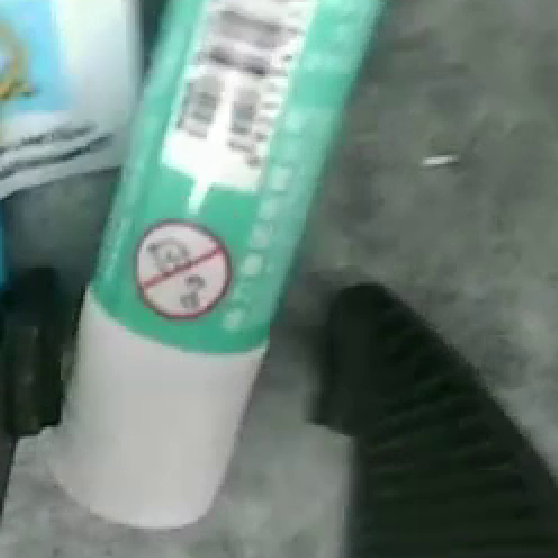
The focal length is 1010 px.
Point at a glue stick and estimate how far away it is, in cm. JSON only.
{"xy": [250, 104], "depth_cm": 9.5}
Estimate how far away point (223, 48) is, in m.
0.09
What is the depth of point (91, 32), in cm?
10.0
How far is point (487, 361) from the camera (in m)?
0.12
